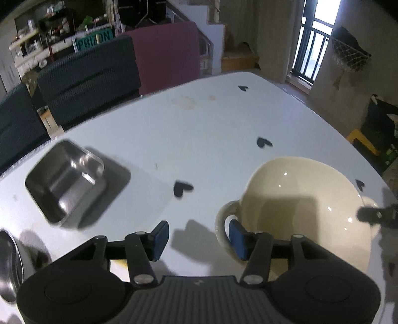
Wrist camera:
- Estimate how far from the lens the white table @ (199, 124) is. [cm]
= 31.0
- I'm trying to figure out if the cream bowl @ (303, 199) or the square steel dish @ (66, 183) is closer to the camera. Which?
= cream bowl
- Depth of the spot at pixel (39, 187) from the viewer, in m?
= 0.196
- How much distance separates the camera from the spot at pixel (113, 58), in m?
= 0.510
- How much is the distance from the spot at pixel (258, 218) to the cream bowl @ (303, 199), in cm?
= 6.2
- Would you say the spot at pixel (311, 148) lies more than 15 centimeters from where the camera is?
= Yes.
